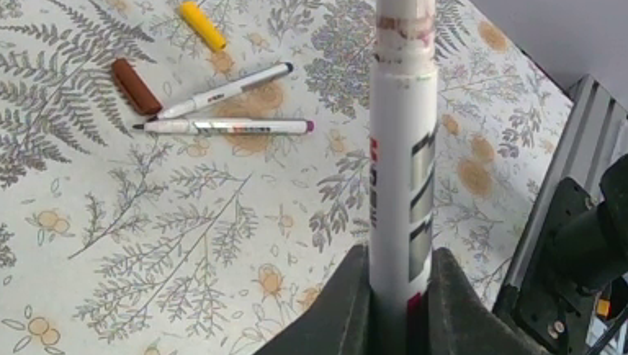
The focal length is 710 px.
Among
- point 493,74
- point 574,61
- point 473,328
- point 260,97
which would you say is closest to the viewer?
point 473,328

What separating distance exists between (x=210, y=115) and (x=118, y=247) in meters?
0.123

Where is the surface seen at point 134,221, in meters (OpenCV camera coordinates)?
(-0.102, 0.026, 0.430)

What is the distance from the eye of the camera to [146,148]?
1.504 feet

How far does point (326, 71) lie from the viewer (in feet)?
1.913

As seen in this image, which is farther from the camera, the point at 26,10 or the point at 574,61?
the point at 574,61

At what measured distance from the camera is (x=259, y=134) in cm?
51.2

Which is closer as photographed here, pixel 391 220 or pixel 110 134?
pixel 391 220

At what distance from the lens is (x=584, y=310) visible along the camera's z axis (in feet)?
1.898

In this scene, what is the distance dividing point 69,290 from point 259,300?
0.109 meters

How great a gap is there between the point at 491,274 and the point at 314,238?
0.536 feet

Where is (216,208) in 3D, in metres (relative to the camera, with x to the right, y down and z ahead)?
(-0.060, 0.020, 0.462)

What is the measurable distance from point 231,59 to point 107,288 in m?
0.207

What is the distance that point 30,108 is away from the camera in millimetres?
433

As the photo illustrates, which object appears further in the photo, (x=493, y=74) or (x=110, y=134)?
(x=493, y=74)

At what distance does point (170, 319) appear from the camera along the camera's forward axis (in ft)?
1.340

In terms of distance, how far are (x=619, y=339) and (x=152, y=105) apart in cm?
43.8

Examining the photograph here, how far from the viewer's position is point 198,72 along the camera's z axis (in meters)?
0.512

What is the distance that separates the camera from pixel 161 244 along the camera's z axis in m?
0.429

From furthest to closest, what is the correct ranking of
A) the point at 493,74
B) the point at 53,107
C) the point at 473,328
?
the point at 493,74, the point at 53,107, the point at 473,328

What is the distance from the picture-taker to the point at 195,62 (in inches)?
20.30

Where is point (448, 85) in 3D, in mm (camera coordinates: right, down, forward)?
(130, -88, 663)

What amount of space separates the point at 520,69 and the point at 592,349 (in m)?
0.325
